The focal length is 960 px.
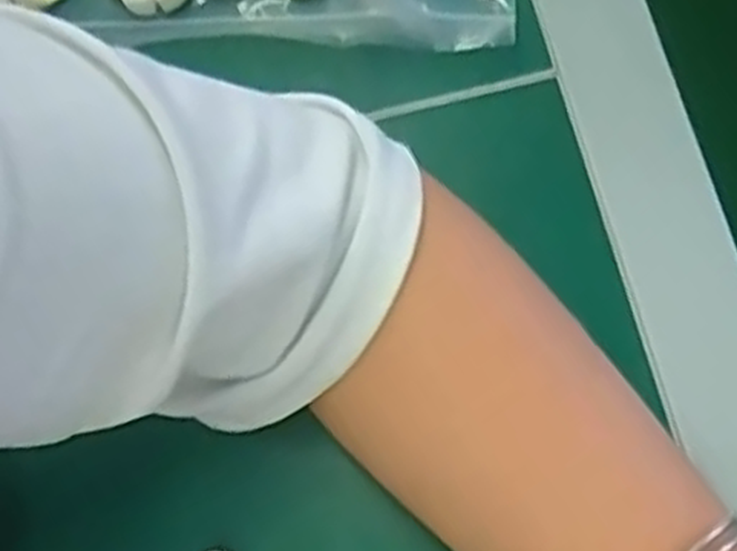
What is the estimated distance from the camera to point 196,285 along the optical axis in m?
0.22

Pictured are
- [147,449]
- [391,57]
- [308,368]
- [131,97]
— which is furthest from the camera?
[391,57]

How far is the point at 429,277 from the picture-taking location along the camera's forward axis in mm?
262

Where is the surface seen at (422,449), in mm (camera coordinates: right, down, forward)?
(15, 49, 270)

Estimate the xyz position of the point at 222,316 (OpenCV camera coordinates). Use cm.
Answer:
(-3.5, 1.0, 23.4)

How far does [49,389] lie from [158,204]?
4.7 cm

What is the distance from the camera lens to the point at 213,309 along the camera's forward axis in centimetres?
22.8

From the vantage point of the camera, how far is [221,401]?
0.28m

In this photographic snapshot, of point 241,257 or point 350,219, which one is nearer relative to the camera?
point 241,257

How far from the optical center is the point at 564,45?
0.35 m

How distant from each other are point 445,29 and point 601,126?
6.7 cm

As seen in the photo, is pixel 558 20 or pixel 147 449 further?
pixel 558 20

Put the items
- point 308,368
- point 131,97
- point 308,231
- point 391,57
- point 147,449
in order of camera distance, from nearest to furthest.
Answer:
point 131,97
point 308,231
point 308,368
point 147,449
point 391,57

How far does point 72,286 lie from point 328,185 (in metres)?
0.07

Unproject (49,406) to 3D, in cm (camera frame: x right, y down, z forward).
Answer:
(-7.1, 2.9, 21.7)

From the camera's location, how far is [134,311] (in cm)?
21.4

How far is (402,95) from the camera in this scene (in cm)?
35.1

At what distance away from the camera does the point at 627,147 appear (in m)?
0.34

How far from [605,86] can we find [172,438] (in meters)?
0.20

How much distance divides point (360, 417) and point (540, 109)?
0.14 metres

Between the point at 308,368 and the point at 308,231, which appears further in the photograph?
the point at 308,368

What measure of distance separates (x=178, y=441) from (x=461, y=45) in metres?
0.17

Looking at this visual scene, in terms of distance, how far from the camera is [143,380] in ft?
0.75
